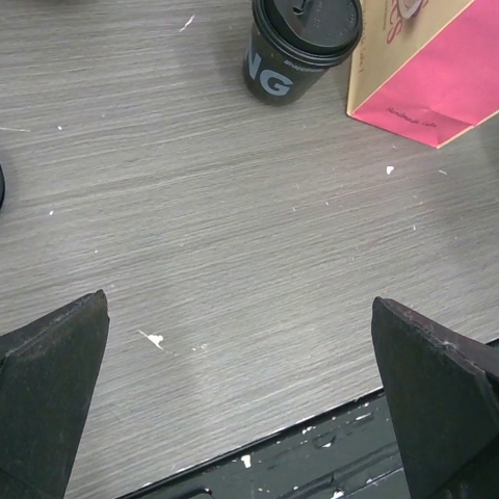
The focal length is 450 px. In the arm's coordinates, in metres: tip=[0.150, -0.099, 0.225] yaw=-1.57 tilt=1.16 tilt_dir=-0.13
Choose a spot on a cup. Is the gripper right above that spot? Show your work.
Cup: pixel (306, 31)
Going straight down, the gripper lands at: (163, 345)
Offset right in the image ≈ 0.080 m
Offset up in the image ≈ 0.221 m
Image right, in the arm's axes = (cos(yaw), sin(yaw)) = (cos(-1.57), sin(-1.57)) = (0.001, -1.000)
Image up, in the arm's axes = (-sin(yaw), cos(yaw)) = (1.000, 0.001)
Move = offset right × image right + offset up × image up = 0.080 × (0.001, -1.000) + 0.221 × (1.000, 0.001) = (0.221, -0.080) m
Goal = tip + move = (0.150, -0.099) + (0.221, -0.080) = (0.371, -0.179) m
Length of the move = √(0.221² + (-0.080)²) = 0.235 m
Lined up (within 0.02 m)? 0.235 ≥ 0.02, so no
